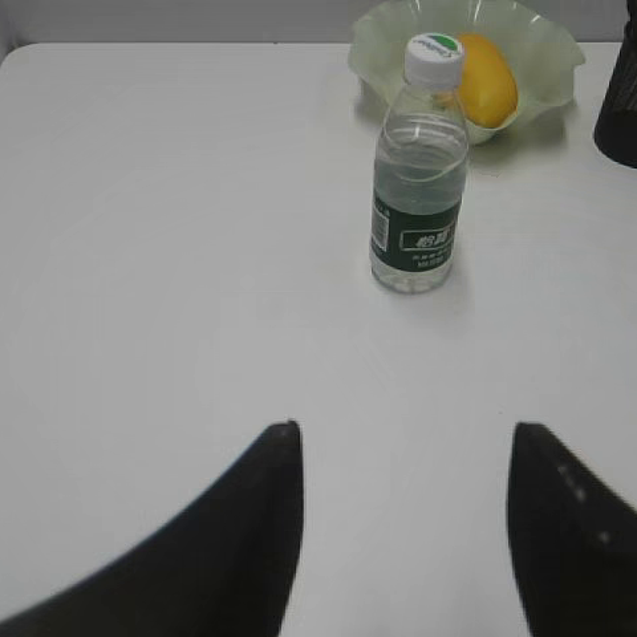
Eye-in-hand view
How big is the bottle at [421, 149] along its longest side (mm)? around 172 millimeters
